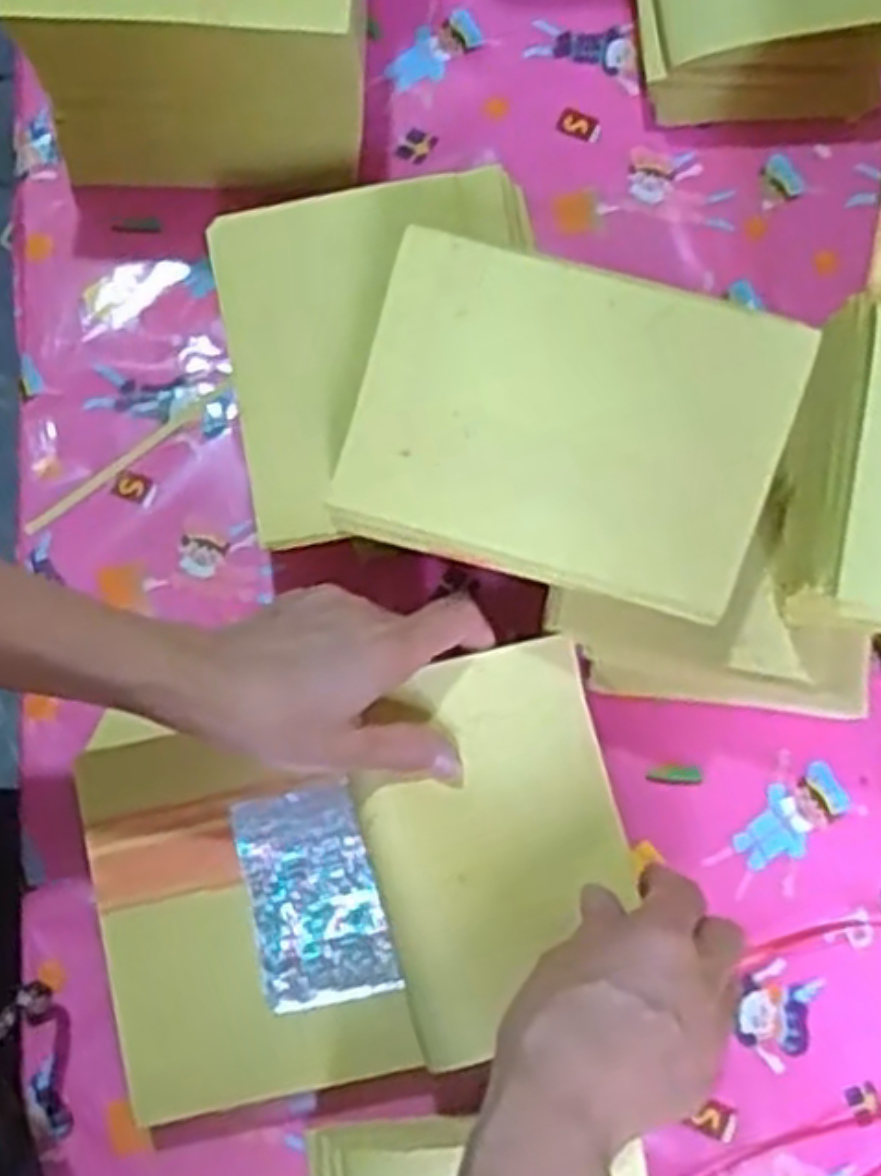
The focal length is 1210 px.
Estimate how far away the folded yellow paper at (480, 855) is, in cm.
52.2
